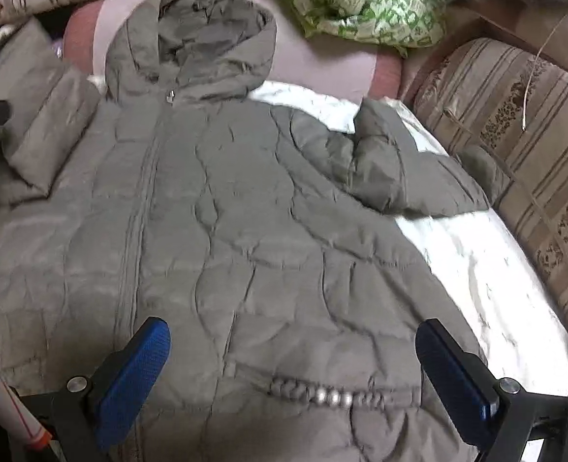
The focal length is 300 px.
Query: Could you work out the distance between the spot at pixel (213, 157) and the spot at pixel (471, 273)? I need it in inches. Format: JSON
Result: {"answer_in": 13.5}
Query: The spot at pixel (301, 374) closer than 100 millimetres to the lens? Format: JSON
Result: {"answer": false}
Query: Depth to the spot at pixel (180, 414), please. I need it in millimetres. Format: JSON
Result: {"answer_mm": 146}
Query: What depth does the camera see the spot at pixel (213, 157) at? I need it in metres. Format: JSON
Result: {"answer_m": 0.334}
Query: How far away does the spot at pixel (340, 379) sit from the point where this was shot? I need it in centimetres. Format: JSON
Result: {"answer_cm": 18.0}
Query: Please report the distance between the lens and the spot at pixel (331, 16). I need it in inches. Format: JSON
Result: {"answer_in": 19.1}
